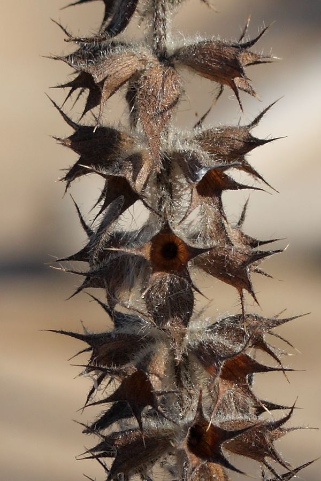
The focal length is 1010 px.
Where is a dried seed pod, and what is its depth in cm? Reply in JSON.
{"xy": [222, 62], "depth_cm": 10.6}
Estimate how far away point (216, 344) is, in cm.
10.6
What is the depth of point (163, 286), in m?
0.10
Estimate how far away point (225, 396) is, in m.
0.11
